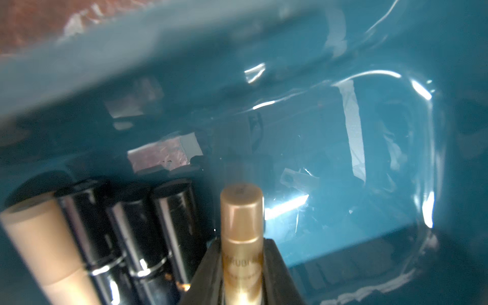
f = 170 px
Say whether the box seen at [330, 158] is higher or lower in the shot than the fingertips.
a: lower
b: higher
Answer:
b
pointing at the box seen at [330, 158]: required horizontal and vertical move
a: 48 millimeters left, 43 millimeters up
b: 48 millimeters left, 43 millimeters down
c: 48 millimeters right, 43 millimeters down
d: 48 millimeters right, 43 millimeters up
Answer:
d
